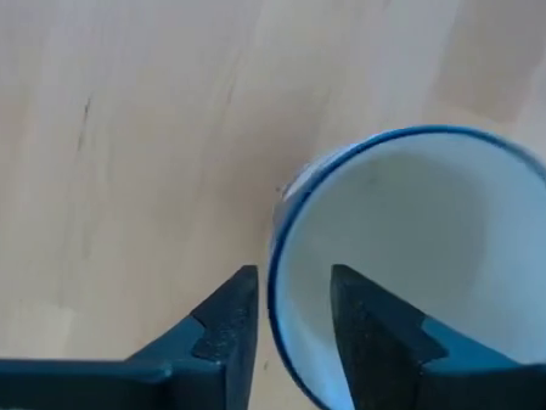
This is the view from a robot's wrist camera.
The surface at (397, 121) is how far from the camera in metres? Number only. 0.202
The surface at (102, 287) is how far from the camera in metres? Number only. 0.201
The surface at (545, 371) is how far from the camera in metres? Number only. 0.038
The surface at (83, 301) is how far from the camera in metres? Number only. 0.201
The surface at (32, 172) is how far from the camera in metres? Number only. 0.191
